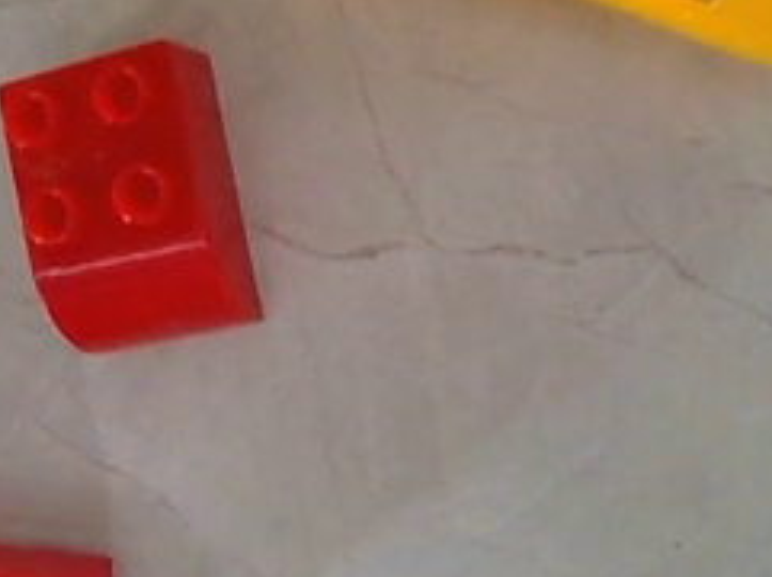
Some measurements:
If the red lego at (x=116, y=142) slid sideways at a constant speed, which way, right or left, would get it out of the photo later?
Right.
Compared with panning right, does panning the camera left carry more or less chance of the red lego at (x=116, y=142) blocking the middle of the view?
More.
